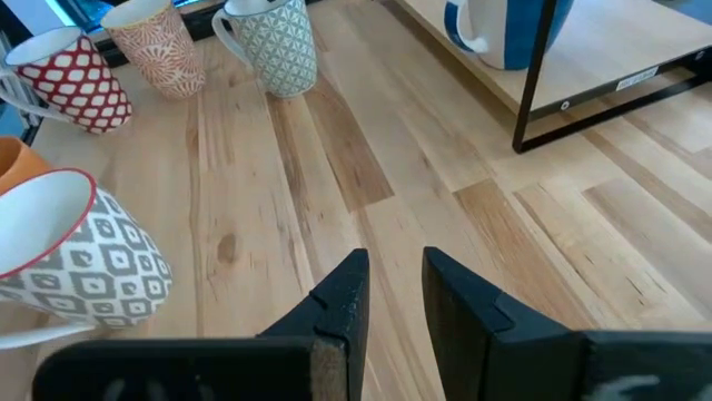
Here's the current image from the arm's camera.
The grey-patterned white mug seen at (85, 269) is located 0.213 meters from the end effector's fingertips.
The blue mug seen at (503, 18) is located 0.254 meters from the end effector's fingertips.
